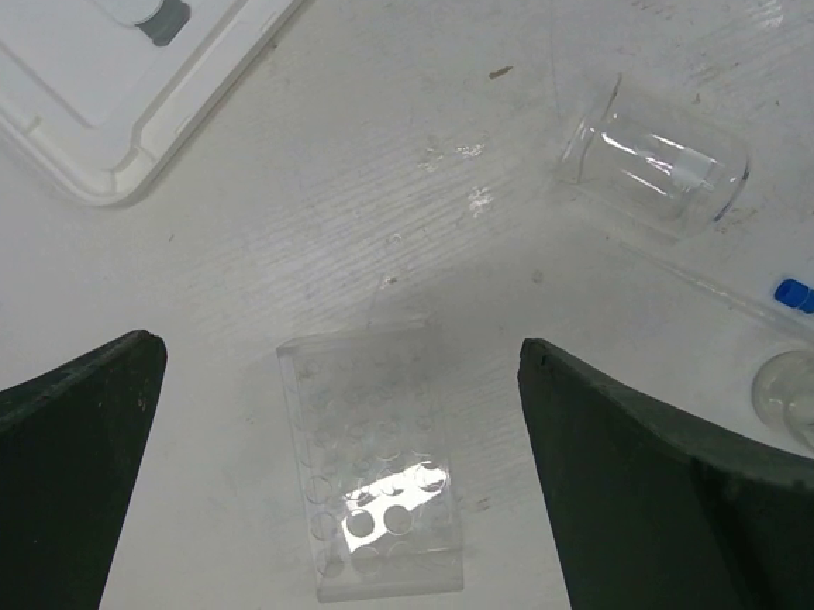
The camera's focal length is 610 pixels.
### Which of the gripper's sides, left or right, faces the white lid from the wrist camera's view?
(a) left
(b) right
(a)

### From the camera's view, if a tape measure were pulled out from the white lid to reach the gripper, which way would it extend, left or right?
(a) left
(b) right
(b)

